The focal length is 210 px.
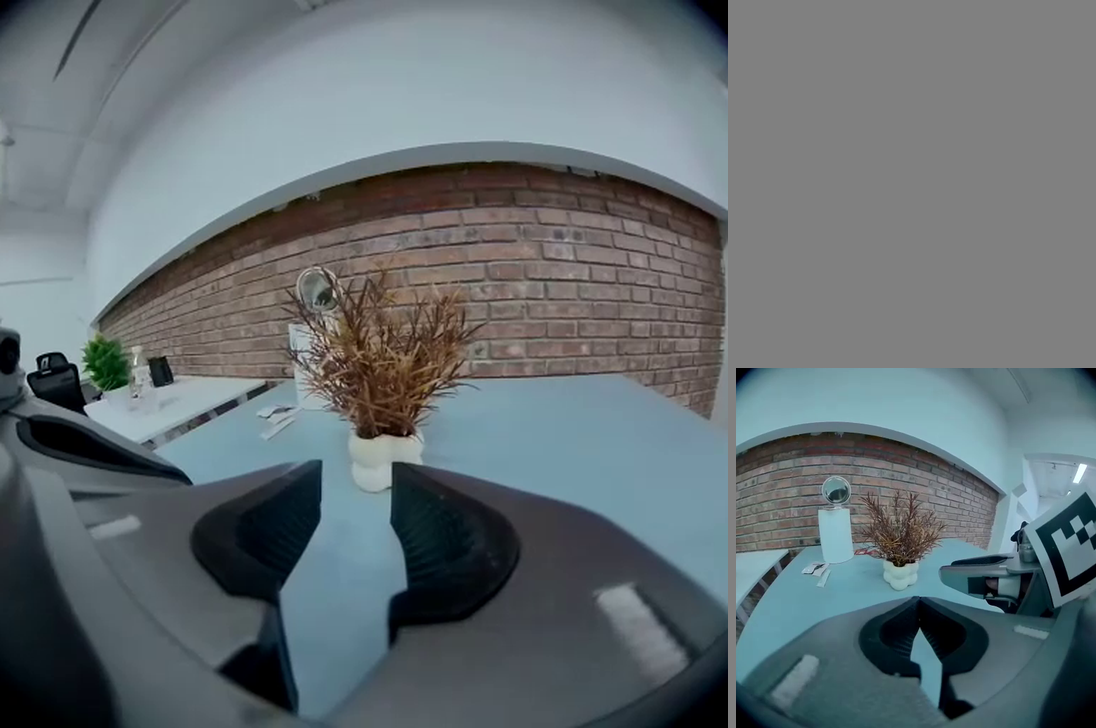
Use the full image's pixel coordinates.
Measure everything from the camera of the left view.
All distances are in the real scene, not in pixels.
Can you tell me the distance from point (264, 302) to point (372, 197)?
56.5 cm

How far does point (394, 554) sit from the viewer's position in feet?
0.562

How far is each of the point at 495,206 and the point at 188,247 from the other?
1308mm

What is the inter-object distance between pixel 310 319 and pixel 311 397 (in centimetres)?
31.2

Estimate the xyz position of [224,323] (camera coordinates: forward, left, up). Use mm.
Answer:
(901, 671, 193)

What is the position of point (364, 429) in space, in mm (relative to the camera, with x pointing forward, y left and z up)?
(240, -1, -74)

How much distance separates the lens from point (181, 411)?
56.1 centimetres

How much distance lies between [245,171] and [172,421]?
899mm

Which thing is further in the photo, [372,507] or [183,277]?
[183,277]

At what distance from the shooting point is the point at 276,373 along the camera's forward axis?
2.827 ft

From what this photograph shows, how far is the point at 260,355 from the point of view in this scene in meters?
0.869

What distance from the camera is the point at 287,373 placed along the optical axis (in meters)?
0.844

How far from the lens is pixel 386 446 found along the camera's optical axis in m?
0.235

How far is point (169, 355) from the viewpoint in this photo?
3.698 feet

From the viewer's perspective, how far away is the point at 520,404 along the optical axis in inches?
17.07

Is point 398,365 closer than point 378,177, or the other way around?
point 398,365

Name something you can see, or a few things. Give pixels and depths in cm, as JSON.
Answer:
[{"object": "pot", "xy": [384, 459], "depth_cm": 23.7}]

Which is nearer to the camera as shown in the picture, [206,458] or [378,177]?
[206,458]
